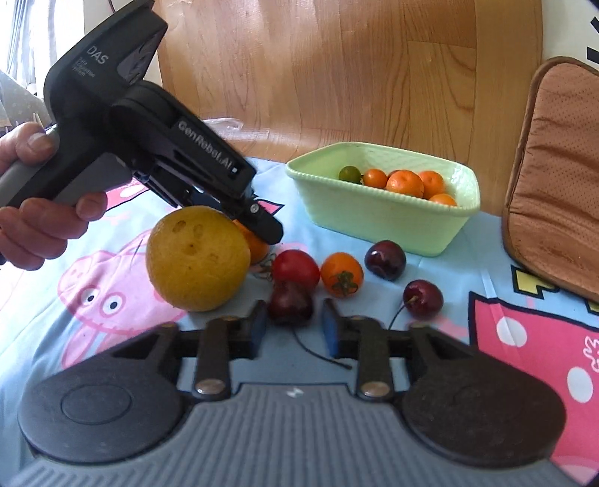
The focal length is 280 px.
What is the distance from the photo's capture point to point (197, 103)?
54.1 centimetres

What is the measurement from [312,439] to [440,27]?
38.0 centimetres

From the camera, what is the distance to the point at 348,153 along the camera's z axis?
337mm

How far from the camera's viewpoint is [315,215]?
248 millimetres

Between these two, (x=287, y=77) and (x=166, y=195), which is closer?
(x=166, y=195)

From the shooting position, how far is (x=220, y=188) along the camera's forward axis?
140mm

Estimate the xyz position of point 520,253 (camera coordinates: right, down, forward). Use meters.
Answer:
(0.214, 0.012, 0.196)

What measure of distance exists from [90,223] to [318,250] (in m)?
0.287

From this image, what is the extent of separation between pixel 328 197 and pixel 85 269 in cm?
23.4

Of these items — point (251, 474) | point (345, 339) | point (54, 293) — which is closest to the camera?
point (251, 474)

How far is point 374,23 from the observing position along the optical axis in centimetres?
26.4

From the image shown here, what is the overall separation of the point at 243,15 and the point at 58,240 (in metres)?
0.454

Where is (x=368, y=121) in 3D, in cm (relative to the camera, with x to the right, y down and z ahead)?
(11.0, -16.9, 36.4)

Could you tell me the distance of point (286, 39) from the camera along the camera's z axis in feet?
1.138

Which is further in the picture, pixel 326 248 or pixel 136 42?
pixel 326 248

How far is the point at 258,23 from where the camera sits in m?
0.356

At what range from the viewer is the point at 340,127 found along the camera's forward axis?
395mm

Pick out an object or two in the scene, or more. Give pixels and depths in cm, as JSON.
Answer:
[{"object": "dark plum", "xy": [290, 304], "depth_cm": 15.1}, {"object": "orange tomato", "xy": [341, 274], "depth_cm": 16.3}, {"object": "red tomato", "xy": [295, 268], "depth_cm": 16.9}, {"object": "large yellow fruit", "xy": [197, 259], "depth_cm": 14.4}]
